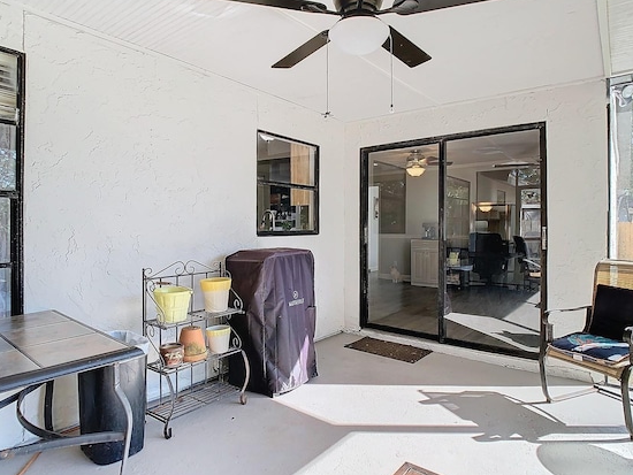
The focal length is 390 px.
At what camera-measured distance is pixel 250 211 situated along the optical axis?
3802 millimetres

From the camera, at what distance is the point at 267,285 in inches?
121

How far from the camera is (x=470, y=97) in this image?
4.01 metres

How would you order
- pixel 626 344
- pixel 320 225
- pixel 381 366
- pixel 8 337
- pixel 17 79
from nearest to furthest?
1. pixel 8 337
2. pixel 17 79
3. pixel 626 344
4. pixel 381 366
5. pixel 320 225

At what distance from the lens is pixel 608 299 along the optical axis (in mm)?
3132

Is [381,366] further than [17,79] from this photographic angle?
Yes

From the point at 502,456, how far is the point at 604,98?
3.07 metres

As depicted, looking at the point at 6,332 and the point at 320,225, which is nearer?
the point at 6,332

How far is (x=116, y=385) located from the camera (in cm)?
171

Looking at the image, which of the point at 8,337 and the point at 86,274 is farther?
the point at 86,274

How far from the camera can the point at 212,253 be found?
3.44 meters

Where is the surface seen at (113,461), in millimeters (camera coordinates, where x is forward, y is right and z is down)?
(2195, -1172, 1294)

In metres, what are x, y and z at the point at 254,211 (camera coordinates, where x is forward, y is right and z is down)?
(3.85, -0.61, -0.26)

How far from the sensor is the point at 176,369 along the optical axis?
2607mm

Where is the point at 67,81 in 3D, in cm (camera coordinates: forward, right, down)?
(251, -163, -102)

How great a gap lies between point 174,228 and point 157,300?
731 millimetres

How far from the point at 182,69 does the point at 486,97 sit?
2.92m

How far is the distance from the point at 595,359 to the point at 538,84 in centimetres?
243

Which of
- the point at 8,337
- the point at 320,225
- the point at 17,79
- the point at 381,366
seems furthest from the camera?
the point at 320,225

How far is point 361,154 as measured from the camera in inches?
194

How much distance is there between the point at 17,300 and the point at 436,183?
395cm

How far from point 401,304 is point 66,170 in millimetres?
3840

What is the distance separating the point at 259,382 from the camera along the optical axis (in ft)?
10.3
